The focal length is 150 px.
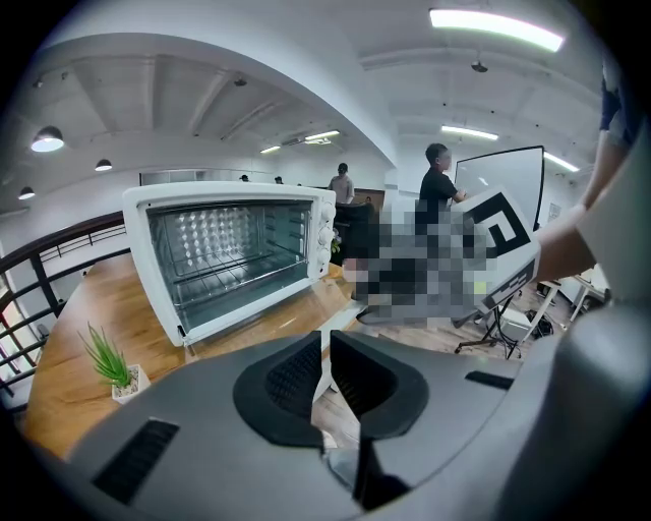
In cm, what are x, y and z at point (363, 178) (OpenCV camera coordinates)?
(123.3, -251.0, 447.8)

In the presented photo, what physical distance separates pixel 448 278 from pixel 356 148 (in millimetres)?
5361

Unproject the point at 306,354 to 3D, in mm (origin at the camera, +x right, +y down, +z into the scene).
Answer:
(-11, 58, 82)

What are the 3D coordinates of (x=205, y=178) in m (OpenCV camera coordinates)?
(-4.061, -2.712, 4.145)

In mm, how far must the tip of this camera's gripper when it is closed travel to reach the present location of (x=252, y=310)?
247

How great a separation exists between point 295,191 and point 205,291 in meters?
0.337

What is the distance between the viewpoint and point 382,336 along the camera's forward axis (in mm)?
1167

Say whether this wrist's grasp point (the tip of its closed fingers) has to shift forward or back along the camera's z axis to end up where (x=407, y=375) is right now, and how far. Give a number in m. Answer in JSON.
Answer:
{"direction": "back", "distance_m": 0.062}

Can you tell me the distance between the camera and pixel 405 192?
160.26 inches

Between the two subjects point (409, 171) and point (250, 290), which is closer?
point (250, 290)

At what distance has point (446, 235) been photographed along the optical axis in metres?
0.118

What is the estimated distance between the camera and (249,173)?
5058 millimetres

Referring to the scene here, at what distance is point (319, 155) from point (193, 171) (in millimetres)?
4281

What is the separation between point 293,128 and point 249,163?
7.318ft

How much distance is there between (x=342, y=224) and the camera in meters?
0.903

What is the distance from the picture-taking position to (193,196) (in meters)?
0.159

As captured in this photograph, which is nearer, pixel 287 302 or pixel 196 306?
pixel 196 306

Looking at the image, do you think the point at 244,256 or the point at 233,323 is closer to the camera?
the point at 233,323

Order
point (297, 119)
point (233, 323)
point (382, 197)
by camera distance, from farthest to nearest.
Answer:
point (382, 197) → point (297, 119) → point (233, 323)

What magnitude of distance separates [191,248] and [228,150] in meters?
6.075

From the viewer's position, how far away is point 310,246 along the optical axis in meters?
0.390

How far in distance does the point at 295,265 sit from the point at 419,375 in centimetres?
36.3

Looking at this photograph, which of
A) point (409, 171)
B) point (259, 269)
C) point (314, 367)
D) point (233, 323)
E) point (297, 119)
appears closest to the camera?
point (314, 367)

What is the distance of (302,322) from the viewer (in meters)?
0.316

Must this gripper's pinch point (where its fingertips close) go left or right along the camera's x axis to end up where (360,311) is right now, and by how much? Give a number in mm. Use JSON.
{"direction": "right", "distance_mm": 36}

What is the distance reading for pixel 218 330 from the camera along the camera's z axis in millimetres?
233

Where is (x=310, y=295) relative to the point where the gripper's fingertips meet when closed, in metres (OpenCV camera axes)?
(-0.046, 0.049, 0.296)
